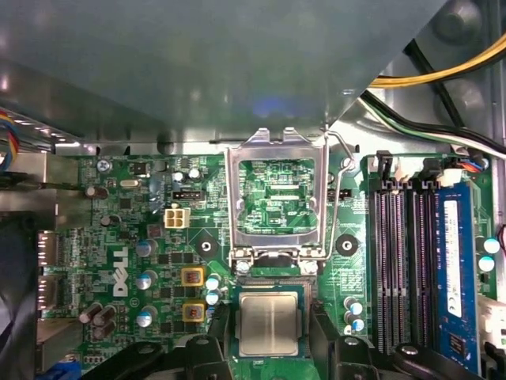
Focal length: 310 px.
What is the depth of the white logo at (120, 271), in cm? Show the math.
Real size: about 2.4 cm
Edge pixels: (120, 251), (120, 296)
Apparent size = 296 - 251 = 45 px
Distance from the camera = focal length * real size / apparent size = 310 * 2.4 / 45 = 16.5 cm
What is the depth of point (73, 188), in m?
0.163
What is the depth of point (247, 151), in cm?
14.7
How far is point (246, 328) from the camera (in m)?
0.158
